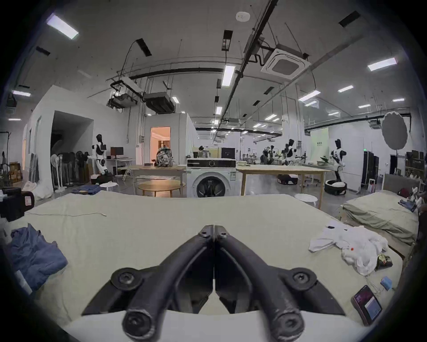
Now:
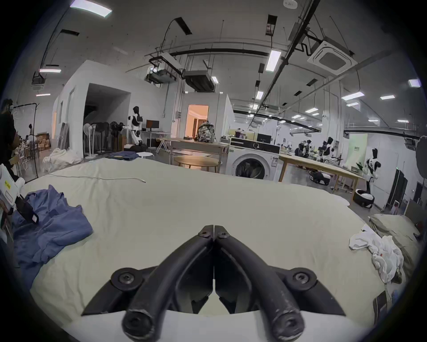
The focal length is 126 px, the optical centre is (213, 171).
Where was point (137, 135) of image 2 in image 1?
[102, 165]
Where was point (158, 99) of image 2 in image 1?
[121, 125]
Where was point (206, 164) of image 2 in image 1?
[169, 187]
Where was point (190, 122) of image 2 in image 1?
[154, 145]
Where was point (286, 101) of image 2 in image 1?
[246, 112]
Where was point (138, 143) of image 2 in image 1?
[104, 173]
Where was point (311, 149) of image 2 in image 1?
[275, 153]
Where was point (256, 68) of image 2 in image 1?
[214, 84]
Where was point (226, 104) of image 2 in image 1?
[187, 123]
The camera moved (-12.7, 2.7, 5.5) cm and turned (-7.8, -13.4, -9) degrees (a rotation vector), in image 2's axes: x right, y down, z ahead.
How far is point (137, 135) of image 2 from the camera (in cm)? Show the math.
Match in image 1: (102, 165)
Lens distortion: too large to triangulate
Depth ~ 334.9 cm
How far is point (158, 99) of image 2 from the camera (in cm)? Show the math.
Match in image 1: (121, 125)
Lens distortion: too large to triangulate
Depth ~ 529.3 cm
